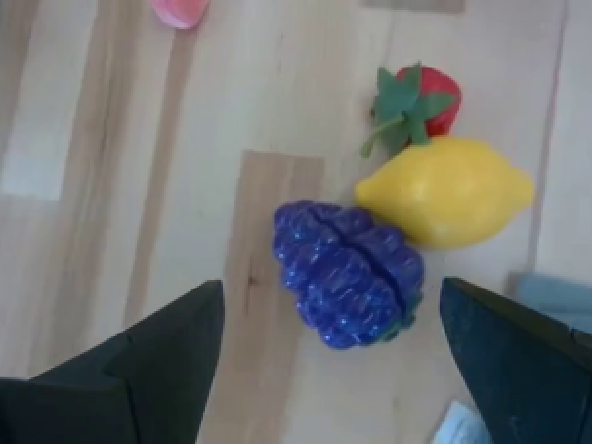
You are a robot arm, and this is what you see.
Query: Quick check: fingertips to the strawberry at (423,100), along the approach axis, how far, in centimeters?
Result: 5.9
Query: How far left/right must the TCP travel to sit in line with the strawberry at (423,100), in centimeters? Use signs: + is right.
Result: 3.7
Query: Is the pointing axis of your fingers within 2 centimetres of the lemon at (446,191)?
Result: no
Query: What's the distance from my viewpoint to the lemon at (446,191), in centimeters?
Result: 13.9
